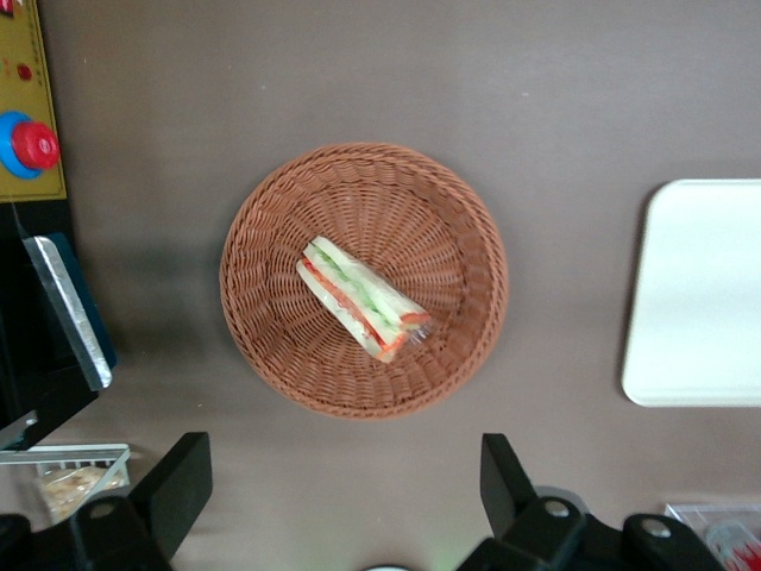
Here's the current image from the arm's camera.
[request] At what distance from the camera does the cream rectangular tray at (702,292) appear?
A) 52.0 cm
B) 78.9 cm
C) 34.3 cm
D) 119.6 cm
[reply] A
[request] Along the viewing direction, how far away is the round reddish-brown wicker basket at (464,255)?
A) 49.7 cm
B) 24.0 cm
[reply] A
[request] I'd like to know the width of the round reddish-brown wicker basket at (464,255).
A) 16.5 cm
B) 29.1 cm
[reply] B
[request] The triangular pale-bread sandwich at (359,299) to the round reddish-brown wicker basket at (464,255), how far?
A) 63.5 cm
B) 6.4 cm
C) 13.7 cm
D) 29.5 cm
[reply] C
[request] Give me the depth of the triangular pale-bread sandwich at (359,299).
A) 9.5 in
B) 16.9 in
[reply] B
